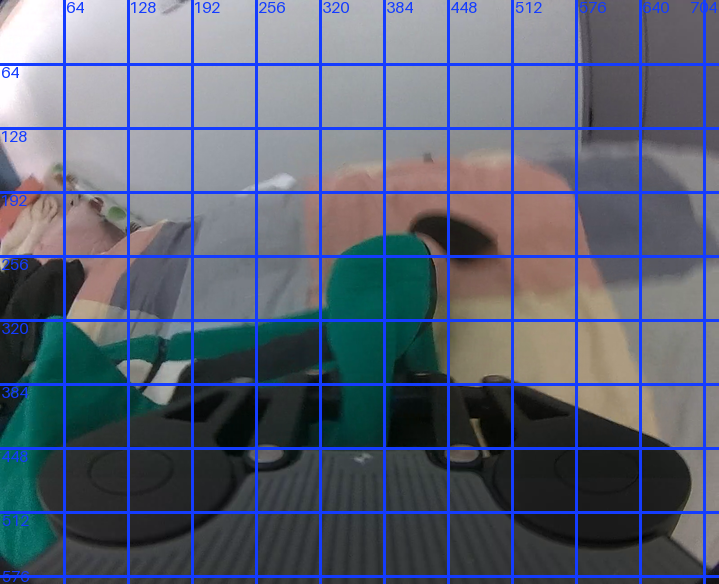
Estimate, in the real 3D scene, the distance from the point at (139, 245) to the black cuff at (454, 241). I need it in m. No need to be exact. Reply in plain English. Around 0.47 m, point to point.
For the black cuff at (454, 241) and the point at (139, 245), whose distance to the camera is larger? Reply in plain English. That would be the point at (139, 245).
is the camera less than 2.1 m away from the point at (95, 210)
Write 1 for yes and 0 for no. 1
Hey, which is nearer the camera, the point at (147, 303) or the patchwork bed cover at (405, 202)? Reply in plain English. The patchwork bed cover at (405, 202).
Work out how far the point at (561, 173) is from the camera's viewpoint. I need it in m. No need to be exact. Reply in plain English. I'd say 0.23 m.
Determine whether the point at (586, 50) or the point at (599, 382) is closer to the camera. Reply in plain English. The point at (599, 382).
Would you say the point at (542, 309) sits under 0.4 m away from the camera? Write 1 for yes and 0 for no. 1
